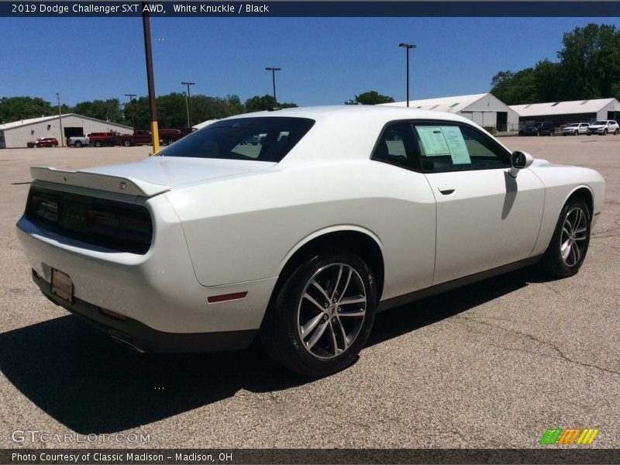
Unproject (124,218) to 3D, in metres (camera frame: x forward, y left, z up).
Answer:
(2.60, 0.89, 0.07)

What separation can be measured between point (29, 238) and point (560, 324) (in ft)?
11.6

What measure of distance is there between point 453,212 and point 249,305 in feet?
5.32

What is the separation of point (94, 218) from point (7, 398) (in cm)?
109

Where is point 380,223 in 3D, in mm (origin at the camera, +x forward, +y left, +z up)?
(3184, -416, 52)

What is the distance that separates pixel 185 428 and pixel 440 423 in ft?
4.02

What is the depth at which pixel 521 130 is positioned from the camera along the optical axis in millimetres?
65062

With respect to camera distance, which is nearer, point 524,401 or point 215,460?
point 215,460

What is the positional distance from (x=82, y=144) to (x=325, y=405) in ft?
216

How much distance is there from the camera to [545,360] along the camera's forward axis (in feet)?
10.8

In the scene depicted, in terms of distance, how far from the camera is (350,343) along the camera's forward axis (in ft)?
10.4

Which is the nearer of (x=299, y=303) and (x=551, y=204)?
(x=299, y=303)

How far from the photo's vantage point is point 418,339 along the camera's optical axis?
3.66m

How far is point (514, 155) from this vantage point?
4.17 metres

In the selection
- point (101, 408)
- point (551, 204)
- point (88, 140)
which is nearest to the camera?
point (101, 408)

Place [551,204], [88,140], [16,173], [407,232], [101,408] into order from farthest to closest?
[88,140], [16,173], [551,204], [407,232], [101,408]

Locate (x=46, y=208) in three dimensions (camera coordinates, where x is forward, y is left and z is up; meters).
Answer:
(3.25, 1.57, 0.14)

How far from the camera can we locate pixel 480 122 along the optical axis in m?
73.4

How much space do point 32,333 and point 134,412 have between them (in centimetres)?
153

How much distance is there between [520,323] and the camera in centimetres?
390

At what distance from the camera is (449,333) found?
12.3 feet

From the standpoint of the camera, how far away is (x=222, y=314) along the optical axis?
2627mm

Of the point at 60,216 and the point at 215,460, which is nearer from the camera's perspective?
the point at 215,460
